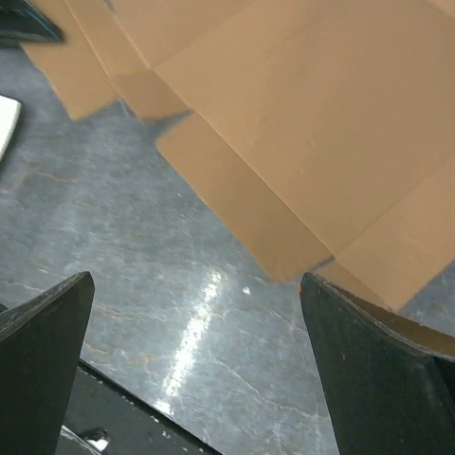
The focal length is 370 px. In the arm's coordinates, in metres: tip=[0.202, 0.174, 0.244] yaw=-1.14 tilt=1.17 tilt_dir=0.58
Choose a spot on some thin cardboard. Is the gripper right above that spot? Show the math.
Thin cardboard: pixel (375, 90)
Where the gripper would land: (277, 313)
Offset right in the picture ≈ 0.112 m
Offset up in the picture ≈ 0.208 m
Picture right, in the arm's axes = (cos(yaw), sin(yaw)) = (cos(-1.14), sin(-1.14)) = (0.418, -0.909)
Picture up, in the arm's axes = (-sin(yaw), cos(yaw)) = (0.909, 0.418)
Move = offset right × picture right + offset up × picture up = 0.112 × (0.418, -0.909) + 0.208 × (0.909, 0.418) = (0.236, -0.015) m
Goal = tip + move = (0.202, 0.174) + (0.236, -0.015) = (0.438, 0.159) m
Distance to move = √(0.236² + (-0.015)²) = 0.236 m
Lined up (within 0.02 m)? 0.236 ≥ 0.02, so no
